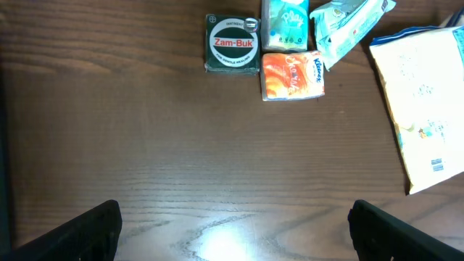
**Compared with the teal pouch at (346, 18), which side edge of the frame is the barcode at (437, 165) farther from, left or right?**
left

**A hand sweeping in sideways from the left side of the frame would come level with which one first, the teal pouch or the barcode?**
the teal pouch

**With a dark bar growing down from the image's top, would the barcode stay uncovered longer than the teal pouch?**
yes

